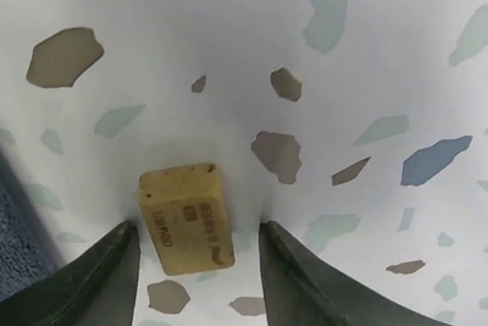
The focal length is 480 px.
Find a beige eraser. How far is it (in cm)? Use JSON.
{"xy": [182, 198], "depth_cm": 12.5}
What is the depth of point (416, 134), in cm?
12.9
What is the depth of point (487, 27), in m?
0.109
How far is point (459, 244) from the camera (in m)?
0.160
